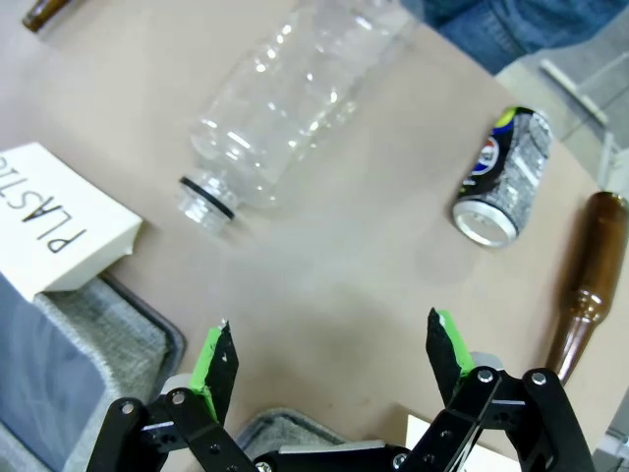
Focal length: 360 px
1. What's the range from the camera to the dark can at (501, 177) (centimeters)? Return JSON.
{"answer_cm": 23.2}
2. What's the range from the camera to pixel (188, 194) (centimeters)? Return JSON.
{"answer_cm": 24.6}
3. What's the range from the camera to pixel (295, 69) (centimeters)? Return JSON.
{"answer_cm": 26.7}
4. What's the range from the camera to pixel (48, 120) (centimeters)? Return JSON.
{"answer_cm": 24.0}
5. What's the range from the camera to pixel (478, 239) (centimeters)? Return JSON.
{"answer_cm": 26.1}
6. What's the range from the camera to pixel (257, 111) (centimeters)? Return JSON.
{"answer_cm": 26.0}
